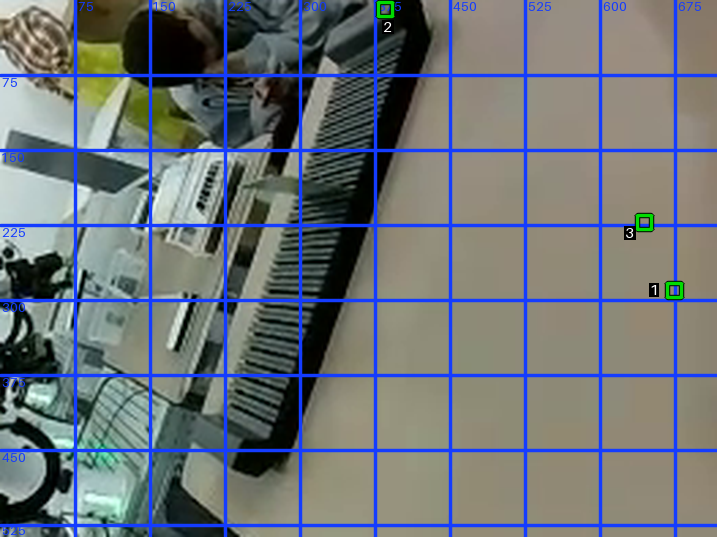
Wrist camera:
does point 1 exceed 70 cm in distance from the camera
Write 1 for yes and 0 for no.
0
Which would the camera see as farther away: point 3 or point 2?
point 2
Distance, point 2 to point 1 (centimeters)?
53.4
